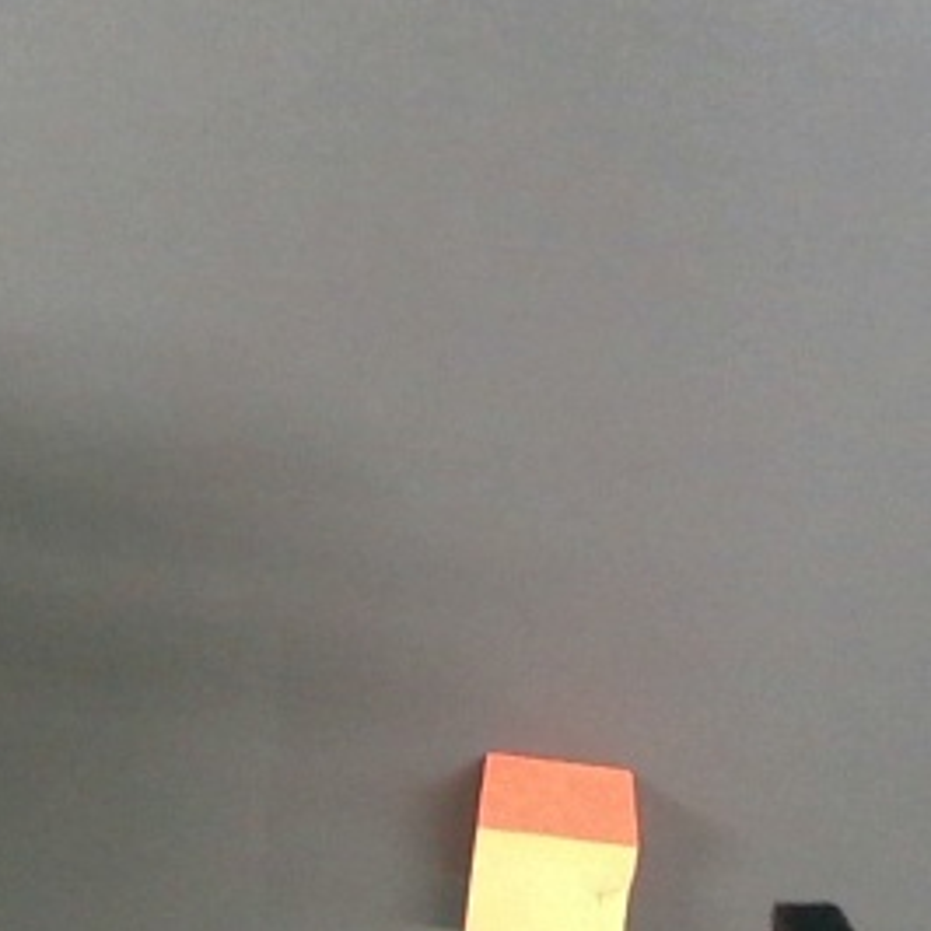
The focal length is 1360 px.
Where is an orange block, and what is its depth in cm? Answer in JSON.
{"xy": [554, 834], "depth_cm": 50.2}
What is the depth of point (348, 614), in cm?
54.7
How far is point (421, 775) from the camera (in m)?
0.562
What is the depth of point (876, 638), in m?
0.532
